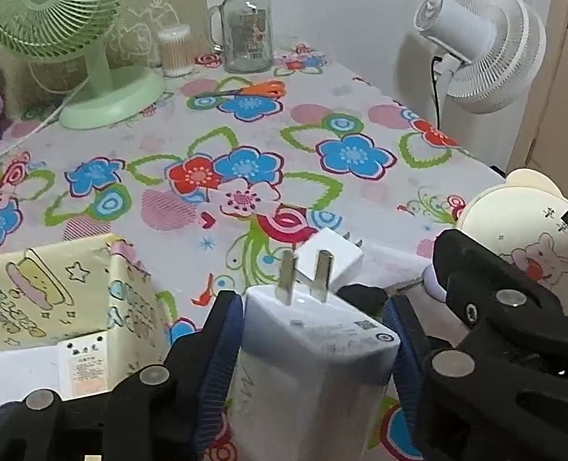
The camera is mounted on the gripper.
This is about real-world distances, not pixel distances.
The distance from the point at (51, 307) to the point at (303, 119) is 0.35 metres.
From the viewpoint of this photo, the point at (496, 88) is 0.65 metres away.
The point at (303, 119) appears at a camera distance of 0.46 metres.
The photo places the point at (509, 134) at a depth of 1.24 metres.
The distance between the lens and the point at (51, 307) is 0.22 metres.
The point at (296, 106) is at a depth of 0.49 metres.
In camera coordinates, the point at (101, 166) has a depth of 0.40 metres.
